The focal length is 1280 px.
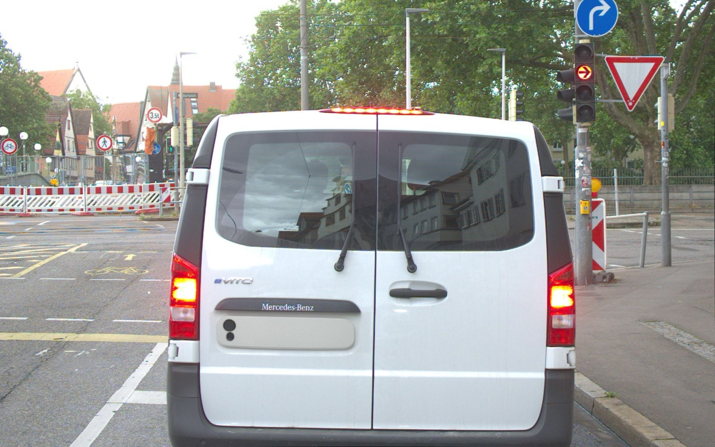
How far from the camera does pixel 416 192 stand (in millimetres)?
5490

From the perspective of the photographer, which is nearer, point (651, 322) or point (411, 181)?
point (411, 181)

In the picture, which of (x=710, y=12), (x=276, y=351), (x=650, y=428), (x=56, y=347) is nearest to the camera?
(x=276, y=351)

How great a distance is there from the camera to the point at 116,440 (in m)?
7.72

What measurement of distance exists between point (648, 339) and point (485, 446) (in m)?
6.92

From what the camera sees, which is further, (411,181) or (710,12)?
(710,12)

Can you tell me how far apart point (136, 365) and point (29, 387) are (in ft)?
4.47

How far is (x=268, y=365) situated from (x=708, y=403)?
4264 mm

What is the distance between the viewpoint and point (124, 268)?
65.8ft

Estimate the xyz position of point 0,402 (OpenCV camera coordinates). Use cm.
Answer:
(-248, 127, 891)

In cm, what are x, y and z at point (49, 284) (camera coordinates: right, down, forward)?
(-417, 88, 1739)

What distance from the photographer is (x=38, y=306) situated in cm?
1462

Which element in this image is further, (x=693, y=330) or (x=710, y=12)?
(x=710, y=12)

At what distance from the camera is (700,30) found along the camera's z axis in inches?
2045

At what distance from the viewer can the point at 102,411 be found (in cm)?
853

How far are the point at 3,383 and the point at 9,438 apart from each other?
6.45 ft

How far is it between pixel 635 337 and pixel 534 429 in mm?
6922

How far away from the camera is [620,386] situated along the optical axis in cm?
936

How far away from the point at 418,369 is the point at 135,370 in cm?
543

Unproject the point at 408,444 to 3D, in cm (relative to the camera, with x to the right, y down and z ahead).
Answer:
(23, 95, 541)

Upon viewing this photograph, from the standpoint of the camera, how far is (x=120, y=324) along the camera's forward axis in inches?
521

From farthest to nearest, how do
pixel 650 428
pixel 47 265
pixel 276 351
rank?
1. pixel 47 265
2. pixel 650 428
3. pixel 276 351

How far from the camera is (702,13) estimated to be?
47.5 meters
